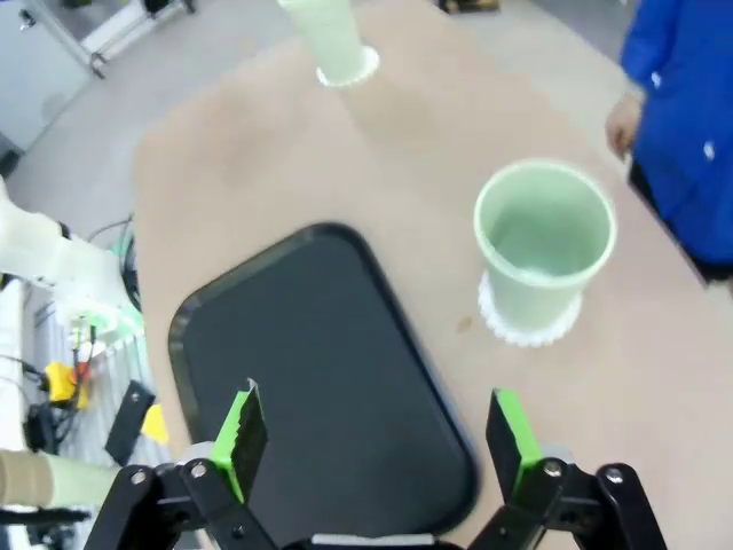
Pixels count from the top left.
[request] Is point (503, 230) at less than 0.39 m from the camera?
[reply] yes
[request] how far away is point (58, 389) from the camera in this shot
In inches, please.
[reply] The depth is 23.6 in.
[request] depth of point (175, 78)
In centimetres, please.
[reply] It's 232.8 cm away.
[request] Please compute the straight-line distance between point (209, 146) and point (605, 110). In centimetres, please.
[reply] About 151.6 cm, straight-line.
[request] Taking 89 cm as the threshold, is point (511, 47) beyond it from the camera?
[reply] yes
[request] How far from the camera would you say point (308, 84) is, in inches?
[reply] Approximately 22.7 in.
